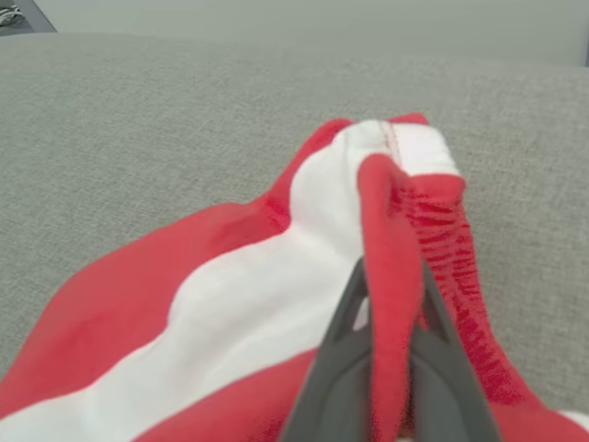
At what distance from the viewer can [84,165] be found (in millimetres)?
282

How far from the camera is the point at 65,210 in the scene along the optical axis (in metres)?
0.26

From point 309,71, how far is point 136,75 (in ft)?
0.39

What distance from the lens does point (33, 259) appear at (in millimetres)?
244

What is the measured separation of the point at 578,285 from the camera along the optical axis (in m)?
0.15

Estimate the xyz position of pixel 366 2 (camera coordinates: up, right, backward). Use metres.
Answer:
(0.252, 0.083, -0.573)

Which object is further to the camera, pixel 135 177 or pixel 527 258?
pixel 135 177

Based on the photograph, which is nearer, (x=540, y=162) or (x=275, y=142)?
(x=540, y=162)

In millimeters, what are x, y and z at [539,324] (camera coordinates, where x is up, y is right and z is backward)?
(-32, 76, -142)

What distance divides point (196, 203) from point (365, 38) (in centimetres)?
45.8

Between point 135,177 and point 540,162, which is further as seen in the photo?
point 135,177

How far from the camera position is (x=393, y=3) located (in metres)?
0.55

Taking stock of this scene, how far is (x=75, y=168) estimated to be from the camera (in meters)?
0.28

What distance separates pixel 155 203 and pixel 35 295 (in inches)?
2.38

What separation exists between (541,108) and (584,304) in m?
0.10

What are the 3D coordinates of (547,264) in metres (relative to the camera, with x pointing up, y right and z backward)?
(-0.014, 0.085, -0.154)

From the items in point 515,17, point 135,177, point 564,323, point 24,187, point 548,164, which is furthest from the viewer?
point 515,17

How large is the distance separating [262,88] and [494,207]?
6.21 inches

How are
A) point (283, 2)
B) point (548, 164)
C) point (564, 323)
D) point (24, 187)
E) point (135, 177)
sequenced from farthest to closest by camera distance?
point (283, 2) → point (24, 187) → point (135, 177) → point (548, 164) → point (564, 323)

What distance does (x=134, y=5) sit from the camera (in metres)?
0.81

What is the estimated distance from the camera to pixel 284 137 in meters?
0.25

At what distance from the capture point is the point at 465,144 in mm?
204

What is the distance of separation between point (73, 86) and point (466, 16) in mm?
384
